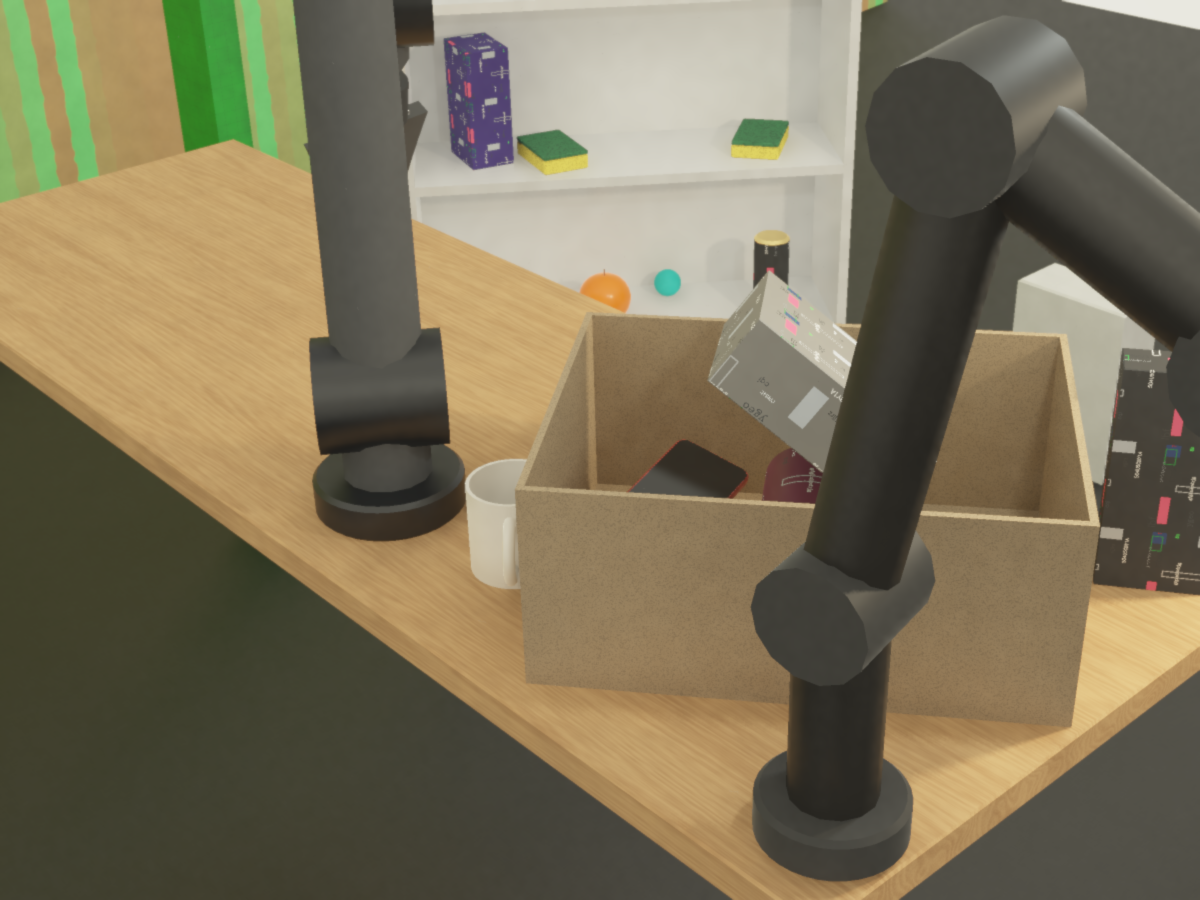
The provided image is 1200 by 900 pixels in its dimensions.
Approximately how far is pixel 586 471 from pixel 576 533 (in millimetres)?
264

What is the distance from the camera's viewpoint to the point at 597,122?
2563 millimetres

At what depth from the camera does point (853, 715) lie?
104.6cm

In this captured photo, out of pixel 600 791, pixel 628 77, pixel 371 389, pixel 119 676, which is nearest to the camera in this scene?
pixel 600 791

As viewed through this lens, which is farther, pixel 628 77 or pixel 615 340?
pixel 628 77

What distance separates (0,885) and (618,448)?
1.292 metres

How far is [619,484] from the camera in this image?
5.003ft

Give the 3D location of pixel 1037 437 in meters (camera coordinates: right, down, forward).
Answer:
(0.370, -0.011, 1.435)

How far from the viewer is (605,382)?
1.476 meters

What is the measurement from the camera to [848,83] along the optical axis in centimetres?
236.9

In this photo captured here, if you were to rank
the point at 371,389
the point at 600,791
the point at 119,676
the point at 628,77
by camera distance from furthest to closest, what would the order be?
the point at 119,676 → the point at 628,77 → the point at 371,389 → the point at 600,791

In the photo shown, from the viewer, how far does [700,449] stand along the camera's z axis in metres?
1.438

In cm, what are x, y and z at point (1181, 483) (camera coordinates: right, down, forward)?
(45.0, 2.6, 131.3)

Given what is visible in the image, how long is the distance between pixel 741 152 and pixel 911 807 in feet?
4.946

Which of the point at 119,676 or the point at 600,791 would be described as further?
the point at 119,676

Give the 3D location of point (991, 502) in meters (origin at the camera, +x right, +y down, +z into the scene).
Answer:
(0.340, 0.046, 1.472)

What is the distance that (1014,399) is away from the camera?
142.1cm

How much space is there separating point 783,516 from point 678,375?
317 mm

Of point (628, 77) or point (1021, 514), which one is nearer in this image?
point (1021, 514)

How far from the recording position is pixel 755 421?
1471 millimetres

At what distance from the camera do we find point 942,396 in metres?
0.921

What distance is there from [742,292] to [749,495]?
120.3 centimetres

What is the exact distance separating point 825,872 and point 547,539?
304mm
